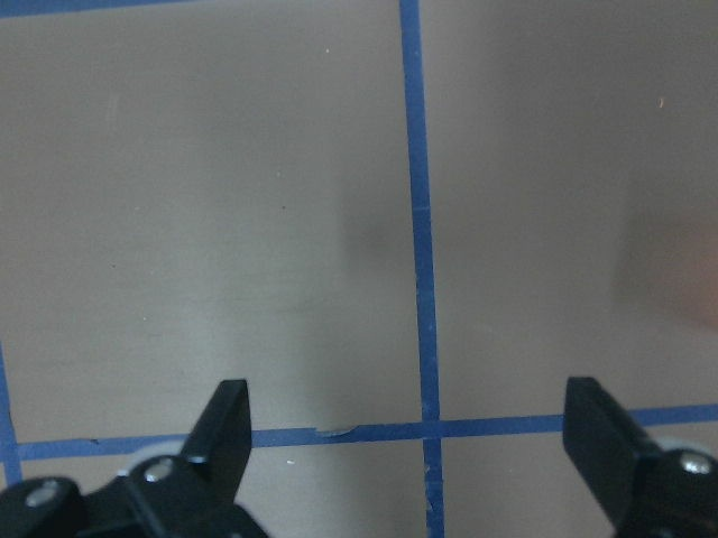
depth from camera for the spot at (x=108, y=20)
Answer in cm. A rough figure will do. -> The distance from the camera to the spot at (x=108, y=20) is 27 centimeters.
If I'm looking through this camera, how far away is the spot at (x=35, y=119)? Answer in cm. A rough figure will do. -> The z-distance from the camera to the spot at (x=35, y=119) is 28 centimeters.
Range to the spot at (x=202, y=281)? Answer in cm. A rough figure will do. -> The camera sees the spot at (x=202, y=281) at a depth of 28 centimeters.
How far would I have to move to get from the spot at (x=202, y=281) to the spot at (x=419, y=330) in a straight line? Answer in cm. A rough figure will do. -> The spot at (x=202, y=281) and the spot at (x=419, y=330) sit about 12 centimeters from each other.
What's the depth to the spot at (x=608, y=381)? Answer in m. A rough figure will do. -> The spot at (x=608, y=381) appears at a camera distance of 0.28 meters.
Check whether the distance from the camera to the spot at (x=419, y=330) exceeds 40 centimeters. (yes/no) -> no
